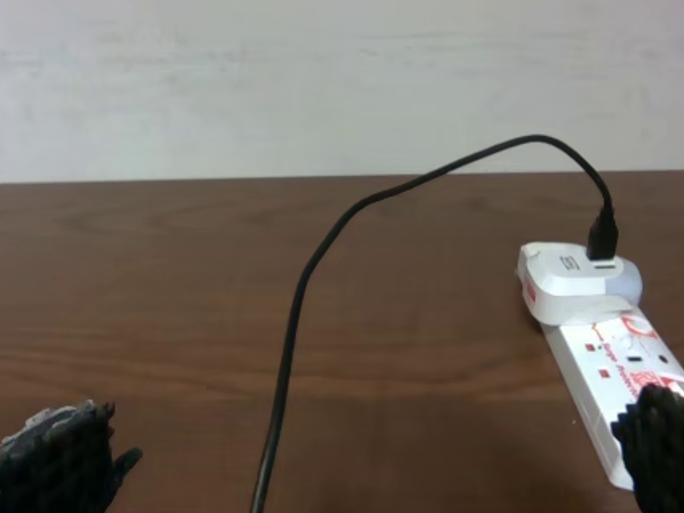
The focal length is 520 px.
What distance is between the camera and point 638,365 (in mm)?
296

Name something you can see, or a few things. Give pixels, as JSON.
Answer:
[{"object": "cable", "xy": [288, 353]}]

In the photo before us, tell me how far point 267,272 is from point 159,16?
31.4cm

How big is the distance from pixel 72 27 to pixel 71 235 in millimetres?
228

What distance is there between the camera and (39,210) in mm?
585

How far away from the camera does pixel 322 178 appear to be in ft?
2.03

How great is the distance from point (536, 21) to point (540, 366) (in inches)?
14.99

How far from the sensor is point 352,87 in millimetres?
577

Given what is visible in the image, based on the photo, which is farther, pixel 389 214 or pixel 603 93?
pixel 603 93

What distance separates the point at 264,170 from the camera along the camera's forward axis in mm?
634

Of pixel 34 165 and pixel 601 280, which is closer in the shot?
pixel 601 280

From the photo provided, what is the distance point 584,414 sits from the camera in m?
0.29

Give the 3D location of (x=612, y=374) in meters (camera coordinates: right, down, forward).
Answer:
(0.156, 0.068, 0.293)

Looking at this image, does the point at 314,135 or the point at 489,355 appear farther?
the point at 314,135

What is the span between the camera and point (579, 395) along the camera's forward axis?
11.85 inches

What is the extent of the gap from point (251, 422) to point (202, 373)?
59 mm

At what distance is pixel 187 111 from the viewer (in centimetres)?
60.1

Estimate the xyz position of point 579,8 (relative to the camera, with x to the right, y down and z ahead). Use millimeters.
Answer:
(245, -255, 524)
